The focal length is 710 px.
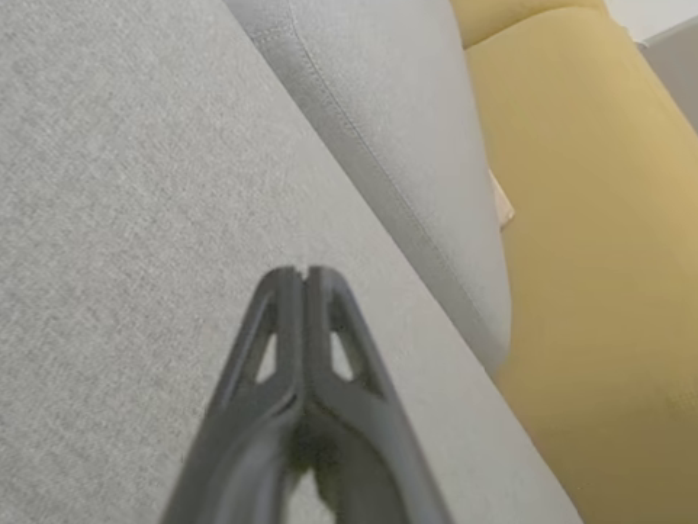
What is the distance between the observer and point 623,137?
1200mm

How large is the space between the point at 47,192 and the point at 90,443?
0.073m

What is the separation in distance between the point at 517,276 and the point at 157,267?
89.4cm

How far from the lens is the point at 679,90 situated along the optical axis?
1.719 meters

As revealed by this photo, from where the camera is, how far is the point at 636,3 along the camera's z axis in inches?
81.89

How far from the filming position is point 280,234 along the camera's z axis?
32.7 centimetres

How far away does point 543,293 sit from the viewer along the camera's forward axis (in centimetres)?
102.8

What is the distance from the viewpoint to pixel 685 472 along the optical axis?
90.0 cm

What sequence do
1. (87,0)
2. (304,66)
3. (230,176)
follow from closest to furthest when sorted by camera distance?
(87,0) < (230,176) < (304,66)

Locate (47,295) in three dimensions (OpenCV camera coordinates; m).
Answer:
(-0.082, 0.009, 0.189)

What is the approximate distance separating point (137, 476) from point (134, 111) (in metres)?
0.133

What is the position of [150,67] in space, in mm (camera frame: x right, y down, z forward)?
(-81, -79, 280)

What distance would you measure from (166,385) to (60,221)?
6.0 cm

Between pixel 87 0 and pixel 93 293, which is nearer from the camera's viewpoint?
pixel 93 293

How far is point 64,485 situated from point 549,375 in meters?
0.827

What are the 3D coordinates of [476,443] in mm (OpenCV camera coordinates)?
(79, 114, 458)

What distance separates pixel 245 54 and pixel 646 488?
78.9 centimetres

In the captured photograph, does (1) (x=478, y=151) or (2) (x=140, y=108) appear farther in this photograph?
(1) (x=478, y=151)

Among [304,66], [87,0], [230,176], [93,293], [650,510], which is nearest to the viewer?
[93,293]

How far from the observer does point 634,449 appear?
2.899ft

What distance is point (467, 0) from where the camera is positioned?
1871 millimetres

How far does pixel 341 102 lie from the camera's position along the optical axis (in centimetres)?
66.2

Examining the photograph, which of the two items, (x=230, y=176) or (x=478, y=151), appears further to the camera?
(x=478, y=151)
